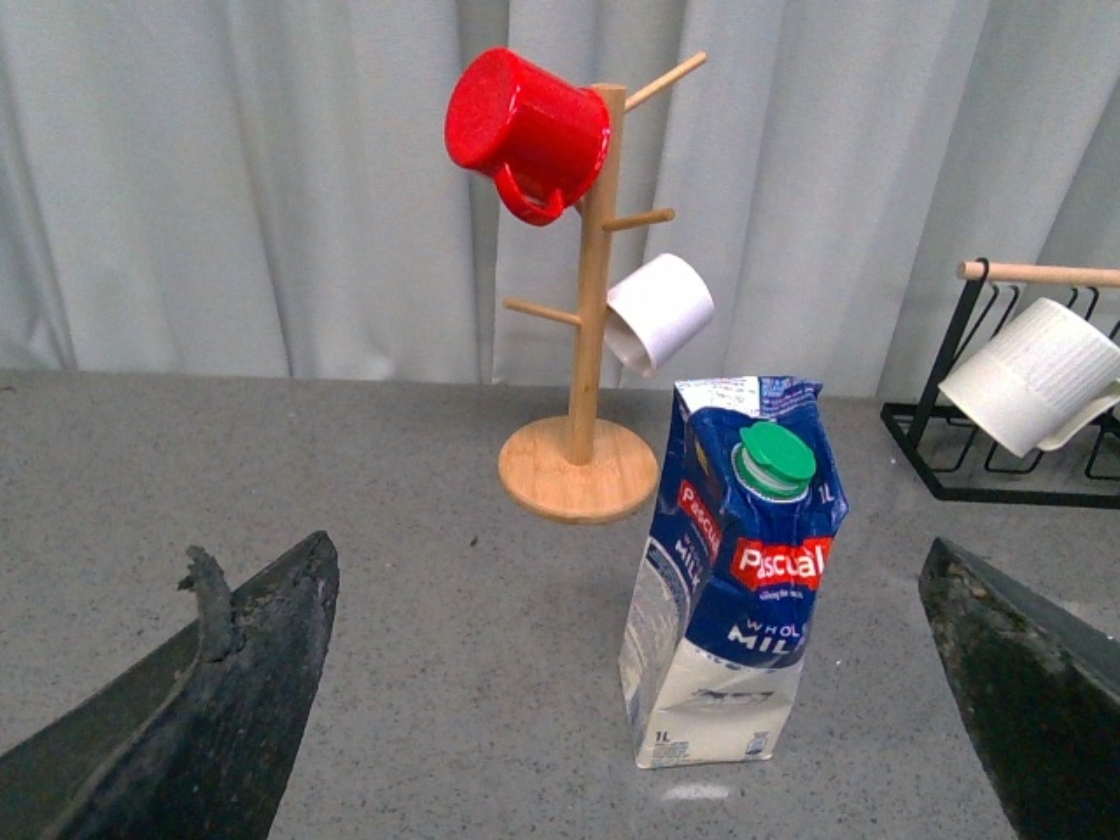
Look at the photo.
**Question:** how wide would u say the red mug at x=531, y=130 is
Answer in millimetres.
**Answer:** Somewhere near 94 millimetres.

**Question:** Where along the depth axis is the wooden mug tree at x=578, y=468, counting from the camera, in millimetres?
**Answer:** I'd say 562 millimetres.

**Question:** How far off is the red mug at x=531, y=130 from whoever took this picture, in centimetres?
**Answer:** Depth: 37.3 centimetres.

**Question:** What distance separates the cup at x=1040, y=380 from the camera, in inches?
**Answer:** Somewhere near 19.7 inches.

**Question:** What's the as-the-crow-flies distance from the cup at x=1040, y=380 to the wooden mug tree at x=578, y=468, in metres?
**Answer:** approx 0.345 metres

